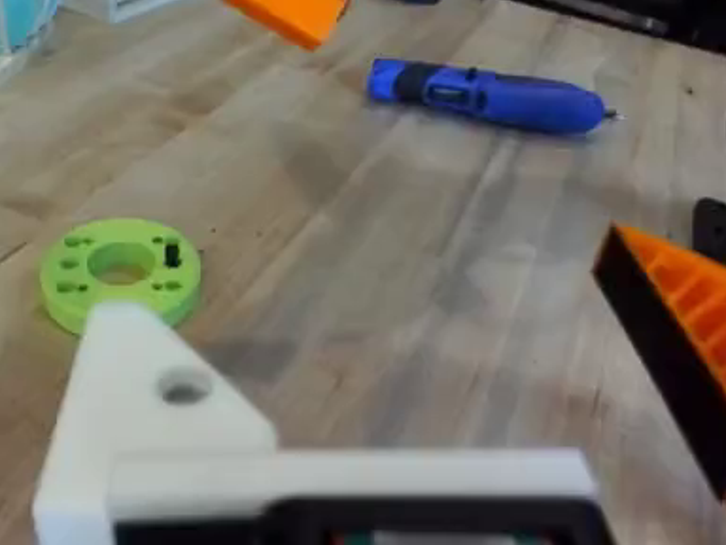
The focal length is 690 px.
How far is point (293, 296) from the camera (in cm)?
41.2
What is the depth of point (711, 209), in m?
0.523
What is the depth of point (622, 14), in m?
1.565
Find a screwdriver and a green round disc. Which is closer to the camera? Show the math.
Screwdriver: at (534, 103), depth ~ 59.0 cm
Green round disc: at (121, 260), depth ~ 41.1 cm
Comparison: 41.1 < 59.0
Answer: green round disc
